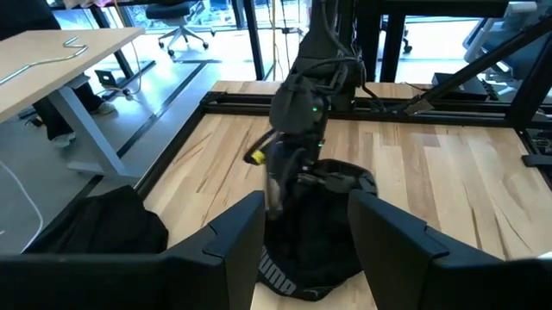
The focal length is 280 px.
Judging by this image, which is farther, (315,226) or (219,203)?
(219,203)

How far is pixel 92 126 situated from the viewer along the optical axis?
4.844ft

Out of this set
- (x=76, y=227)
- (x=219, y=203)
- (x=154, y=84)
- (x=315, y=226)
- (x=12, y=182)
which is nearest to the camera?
(x=315, y=226)

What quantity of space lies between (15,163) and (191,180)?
218.5cm

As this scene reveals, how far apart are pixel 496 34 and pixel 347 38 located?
1795mm

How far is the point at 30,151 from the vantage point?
206.3 centimetres

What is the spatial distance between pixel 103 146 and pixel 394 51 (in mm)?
1607

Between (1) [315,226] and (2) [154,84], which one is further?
(2) [154,84]

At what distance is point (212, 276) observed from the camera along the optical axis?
5.1 centimetres

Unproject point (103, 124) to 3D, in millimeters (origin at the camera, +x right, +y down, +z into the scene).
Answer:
(-1435, -277, 2267)

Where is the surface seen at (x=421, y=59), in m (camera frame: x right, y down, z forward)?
(1.263, -0.870, 2.449)

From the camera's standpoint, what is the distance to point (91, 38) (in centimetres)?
127.7

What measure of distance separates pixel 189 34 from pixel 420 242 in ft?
12.193

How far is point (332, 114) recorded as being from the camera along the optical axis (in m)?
0.692

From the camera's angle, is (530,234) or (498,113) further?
(498,113)

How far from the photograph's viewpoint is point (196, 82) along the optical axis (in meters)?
2.682

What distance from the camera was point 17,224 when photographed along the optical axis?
1533 millimetres

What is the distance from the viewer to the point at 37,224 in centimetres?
152.1

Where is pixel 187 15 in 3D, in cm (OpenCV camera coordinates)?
(-99.7, -157.4, 304.5)

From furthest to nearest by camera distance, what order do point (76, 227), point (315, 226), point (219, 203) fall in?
point (219, 203) → point (76, 227) → point (315, 226)

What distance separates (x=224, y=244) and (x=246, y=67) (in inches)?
113.76

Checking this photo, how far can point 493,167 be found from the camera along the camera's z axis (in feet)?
1.735

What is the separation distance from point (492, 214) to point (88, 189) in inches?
77.48
